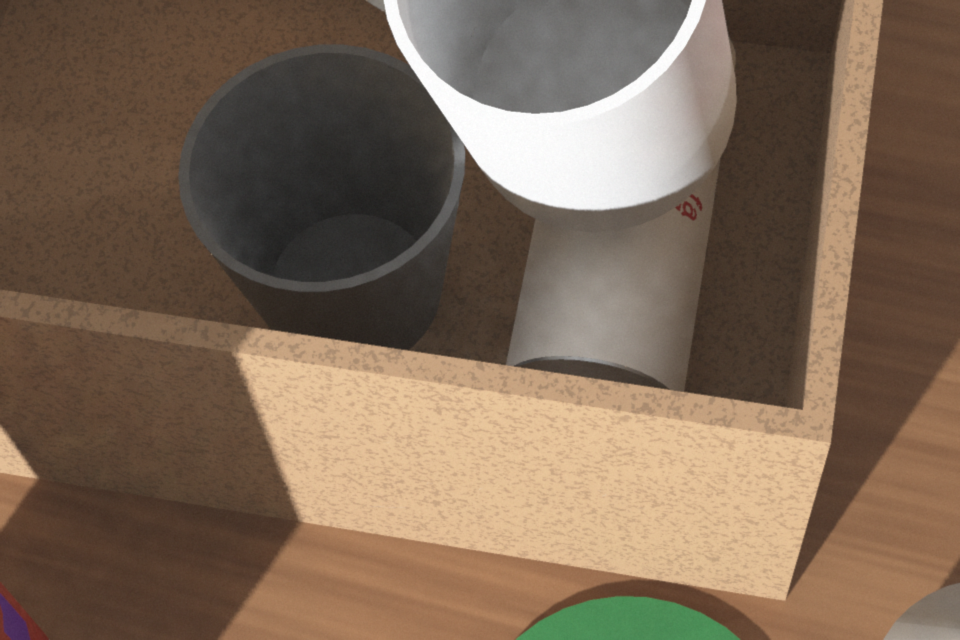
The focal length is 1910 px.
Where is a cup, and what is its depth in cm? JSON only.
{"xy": [328, 193], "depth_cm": 61.1}
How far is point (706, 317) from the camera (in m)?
0.602
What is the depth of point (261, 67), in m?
0.559
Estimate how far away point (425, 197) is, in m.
0.591
